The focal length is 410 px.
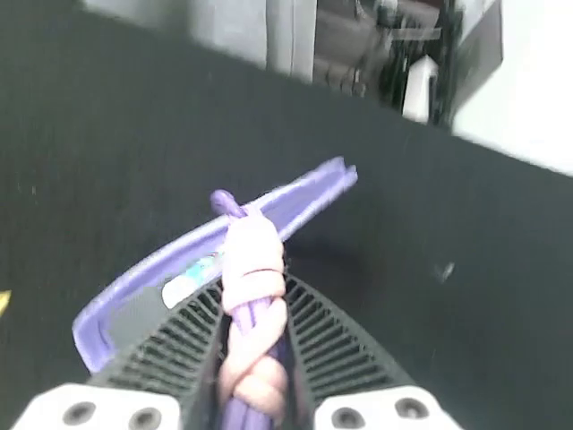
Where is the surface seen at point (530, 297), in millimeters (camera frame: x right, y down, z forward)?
(245, 87, 401)

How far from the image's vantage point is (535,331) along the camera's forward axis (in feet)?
1.278

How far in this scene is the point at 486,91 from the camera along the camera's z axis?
3.149ft

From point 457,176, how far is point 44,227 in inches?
16.18

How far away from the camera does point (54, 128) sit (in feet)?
1.301

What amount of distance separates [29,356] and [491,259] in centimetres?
42.5

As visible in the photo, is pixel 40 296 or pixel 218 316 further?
pixel 40 296

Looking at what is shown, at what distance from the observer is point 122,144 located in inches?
15.75

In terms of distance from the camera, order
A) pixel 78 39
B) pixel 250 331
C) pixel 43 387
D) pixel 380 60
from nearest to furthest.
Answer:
pixel 250 331 → pixel 43 387 → pixel 78 39 → pixel 380 60

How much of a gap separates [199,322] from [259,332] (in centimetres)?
1.5

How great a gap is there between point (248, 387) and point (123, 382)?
0.029m

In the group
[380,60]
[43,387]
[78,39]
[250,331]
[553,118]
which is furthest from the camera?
[380,60]

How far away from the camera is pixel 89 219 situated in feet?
1.212

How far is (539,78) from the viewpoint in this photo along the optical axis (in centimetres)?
79.3

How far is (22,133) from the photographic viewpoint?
39.1 cm

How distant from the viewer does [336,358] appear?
89 millimetres

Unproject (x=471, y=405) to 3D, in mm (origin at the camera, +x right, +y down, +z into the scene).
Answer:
(166, 171, 356)

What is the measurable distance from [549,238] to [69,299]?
469 millimetres

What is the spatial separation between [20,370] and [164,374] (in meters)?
0.312

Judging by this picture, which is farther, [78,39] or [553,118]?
[553,118]

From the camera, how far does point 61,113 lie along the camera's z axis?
1.324ft

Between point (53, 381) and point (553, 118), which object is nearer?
point (53, 381)

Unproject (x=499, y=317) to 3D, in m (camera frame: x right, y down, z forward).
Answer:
(0.207, 0.103, 0.389)
